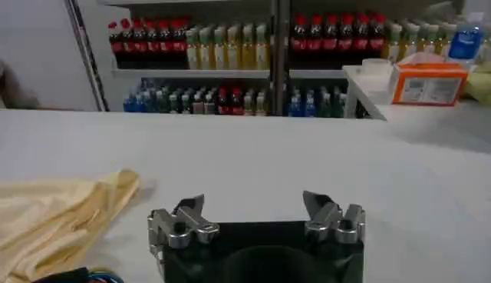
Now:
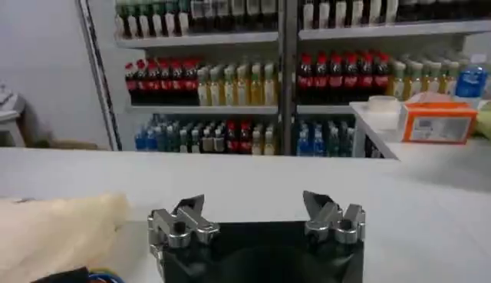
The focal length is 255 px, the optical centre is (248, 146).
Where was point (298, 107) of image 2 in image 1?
[291, 71]
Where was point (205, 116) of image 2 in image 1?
[195, 81]
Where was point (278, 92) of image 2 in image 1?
[270, 56]
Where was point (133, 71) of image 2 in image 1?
[118, 31]
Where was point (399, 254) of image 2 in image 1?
[378, 205]
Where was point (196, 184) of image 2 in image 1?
[183, 142]
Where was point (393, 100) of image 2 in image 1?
[387, 63]
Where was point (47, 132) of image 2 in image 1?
[31, 98]
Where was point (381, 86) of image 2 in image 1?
[376, 49]
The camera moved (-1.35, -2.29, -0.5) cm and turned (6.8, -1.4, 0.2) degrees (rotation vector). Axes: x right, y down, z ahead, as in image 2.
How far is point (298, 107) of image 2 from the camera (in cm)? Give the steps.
Match in image 1: (291, 71)
Lens distortion: small
Corrected for the turn = (291, 71) rotated by (-6.8, 1.4, -0.2) degrees = (296, 103)
Shift in y = 103 - 107 = -4 px, too small to triangulate
Estimated depth ~ 126.5 cm
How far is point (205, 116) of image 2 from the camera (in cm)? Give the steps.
Match in image 1: (195, 81)
Lens distortion: small
Corrected for the turn = (195, 81) rotated by (-6.8, 1.4, -0.2) degrees = (202, 113)
Shift in x = 202 - 205 = -3 px, too small to triangulate
Estimated depth ~ 164.2 cm
